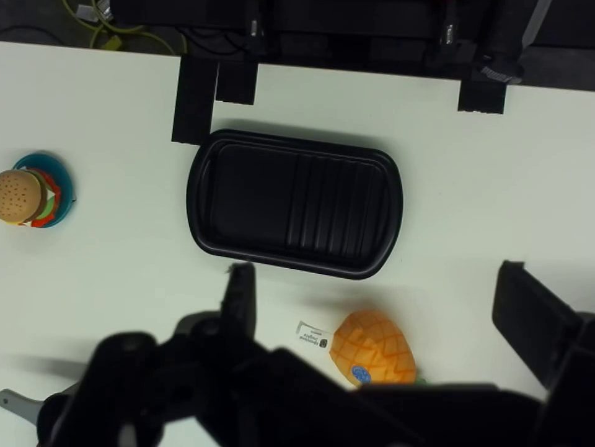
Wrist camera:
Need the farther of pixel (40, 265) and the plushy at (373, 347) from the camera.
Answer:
Pixel (40, 265)
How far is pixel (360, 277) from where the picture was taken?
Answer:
About 536 millimetres
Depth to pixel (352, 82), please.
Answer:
About 550 millimetres
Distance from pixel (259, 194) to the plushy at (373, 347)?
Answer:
About 229 millimetres
